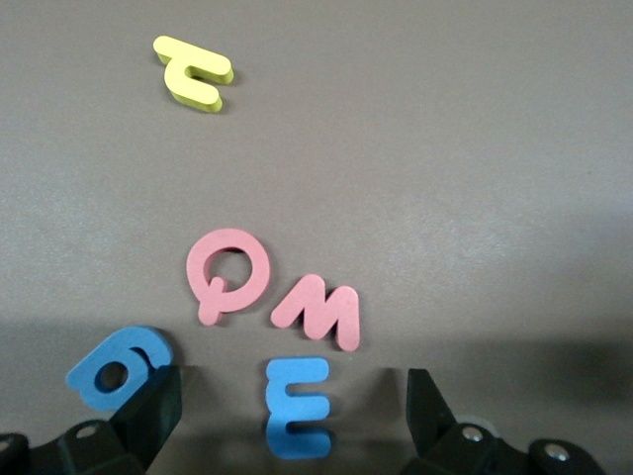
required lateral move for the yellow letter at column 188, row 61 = left
